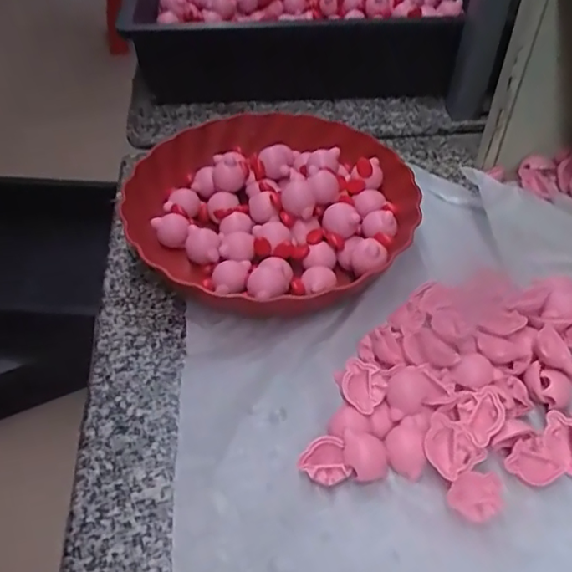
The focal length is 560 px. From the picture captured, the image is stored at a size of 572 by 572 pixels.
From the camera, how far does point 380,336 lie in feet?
1.282

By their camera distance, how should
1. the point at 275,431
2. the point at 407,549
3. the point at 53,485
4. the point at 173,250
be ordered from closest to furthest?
the point at 407,549, the point at 275,431, the point at 173,250, the point at 53,485

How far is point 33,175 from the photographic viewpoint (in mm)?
1498

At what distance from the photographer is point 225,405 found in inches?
14.99

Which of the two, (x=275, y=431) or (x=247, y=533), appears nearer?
(x=247, y=533)

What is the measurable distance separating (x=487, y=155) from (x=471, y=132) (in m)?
0.116

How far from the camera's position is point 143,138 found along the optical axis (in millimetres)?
647

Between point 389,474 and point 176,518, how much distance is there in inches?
5.22

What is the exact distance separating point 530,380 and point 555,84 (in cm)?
26.7

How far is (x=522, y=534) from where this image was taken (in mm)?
324

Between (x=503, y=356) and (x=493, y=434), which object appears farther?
(x=503, y=356)

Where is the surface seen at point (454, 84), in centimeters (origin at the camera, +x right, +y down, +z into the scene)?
(19.0, -22.7, 63.2)

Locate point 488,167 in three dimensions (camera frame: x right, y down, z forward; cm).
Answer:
(19.4, -11.3, 53.7)

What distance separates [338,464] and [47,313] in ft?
3.107

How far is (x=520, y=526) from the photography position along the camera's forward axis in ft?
1.074

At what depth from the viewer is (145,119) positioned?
65.1 centimetres

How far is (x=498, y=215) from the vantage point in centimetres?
47.3

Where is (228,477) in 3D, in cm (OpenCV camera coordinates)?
(-3.6, 11.9, 35.1)

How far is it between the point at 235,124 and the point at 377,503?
0.389 m

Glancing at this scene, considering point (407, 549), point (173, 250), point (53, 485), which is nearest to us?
point (407, 549)

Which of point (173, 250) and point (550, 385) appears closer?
point (550, 385)

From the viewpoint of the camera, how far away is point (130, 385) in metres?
0.403

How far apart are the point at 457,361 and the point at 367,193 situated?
195mm
